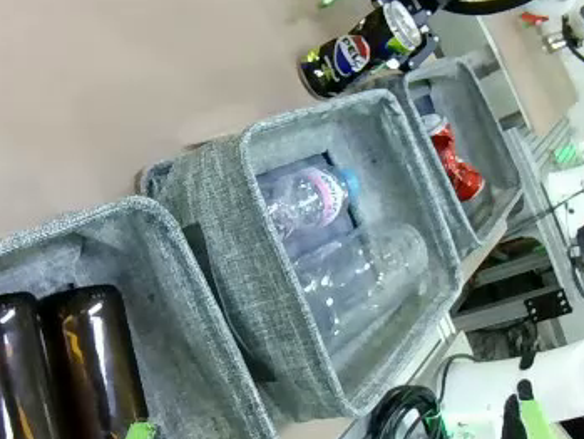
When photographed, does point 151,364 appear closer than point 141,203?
No

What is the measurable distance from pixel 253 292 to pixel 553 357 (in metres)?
0.633

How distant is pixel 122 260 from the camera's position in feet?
1.235

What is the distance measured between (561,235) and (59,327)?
176.3 cm

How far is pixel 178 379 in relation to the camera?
389 millimetres

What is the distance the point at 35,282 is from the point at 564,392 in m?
0.756

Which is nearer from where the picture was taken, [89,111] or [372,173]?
[89,111]

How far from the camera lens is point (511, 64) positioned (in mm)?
1826

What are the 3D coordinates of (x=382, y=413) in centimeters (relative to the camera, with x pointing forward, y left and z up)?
(82.0, -13.1, -26.9)

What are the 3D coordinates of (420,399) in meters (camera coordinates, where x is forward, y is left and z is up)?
(0.848, -0.192, -0.258)

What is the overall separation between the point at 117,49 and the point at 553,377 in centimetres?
73.3

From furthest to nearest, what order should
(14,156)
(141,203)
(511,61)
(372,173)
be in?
(511,61) > (372,173) > (14,156) > (141,203)

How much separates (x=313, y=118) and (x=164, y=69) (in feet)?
0.448

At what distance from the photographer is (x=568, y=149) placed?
2165 mm

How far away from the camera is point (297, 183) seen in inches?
22.95

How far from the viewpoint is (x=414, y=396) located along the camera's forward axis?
0.842 m

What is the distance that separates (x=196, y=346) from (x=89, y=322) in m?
0.080

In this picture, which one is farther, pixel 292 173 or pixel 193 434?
pixel 292 173

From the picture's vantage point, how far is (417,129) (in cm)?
66.0

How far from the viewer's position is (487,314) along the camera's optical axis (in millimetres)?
2148

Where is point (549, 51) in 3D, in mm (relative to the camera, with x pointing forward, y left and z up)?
(2405, -1118, 731)

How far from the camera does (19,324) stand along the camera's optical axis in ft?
0.940

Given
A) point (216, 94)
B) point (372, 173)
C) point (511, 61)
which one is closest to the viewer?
point (216, 94)
